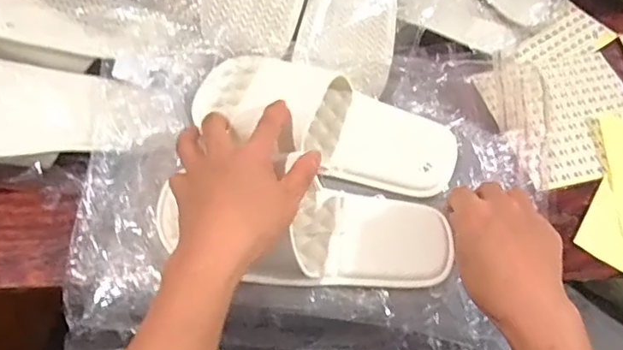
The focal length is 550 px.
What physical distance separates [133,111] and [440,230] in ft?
0.97

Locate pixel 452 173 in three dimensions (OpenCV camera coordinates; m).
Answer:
(0.133, -0.002, 0.513)

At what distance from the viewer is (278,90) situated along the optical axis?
501 millimetres

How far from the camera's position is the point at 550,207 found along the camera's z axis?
19.57 inches

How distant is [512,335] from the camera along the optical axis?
0.36 m

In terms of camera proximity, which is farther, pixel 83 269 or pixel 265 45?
pixel 265 45

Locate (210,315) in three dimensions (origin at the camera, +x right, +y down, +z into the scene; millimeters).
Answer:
(-64, 89, 348)

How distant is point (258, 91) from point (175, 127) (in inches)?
3.33

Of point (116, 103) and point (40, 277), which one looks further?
point (116, 103)

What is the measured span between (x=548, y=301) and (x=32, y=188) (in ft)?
1.40

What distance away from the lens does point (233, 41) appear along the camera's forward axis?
1.809 ft

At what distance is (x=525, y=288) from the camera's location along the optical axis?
36.9 cm

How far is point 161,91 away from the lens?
51.8 centimetres

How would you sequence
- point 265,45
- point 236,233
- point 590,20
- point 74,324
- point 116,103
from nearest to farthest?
point 236,233
point 74,324
point 116,103
point 265,45
point 590,20

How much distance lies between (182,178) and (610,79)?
49.1cm

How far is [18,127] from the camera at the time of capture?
47.5cm

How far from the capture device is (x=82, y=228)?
0.45m

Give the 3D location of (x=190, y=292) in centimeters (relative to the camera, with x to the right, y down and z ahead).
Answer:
(-7.7, 7.5, 34.9)

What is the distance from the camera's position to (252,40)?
0.55m

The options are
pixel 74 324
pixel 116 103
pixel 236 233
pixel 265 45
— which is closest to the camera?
pixel 236 233

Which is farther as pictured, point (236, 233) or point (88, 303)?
point (88, 303)

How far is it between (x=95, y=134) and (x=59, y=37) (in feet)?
0.34

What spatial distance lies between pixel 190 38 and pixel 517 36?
37.2 centimetres
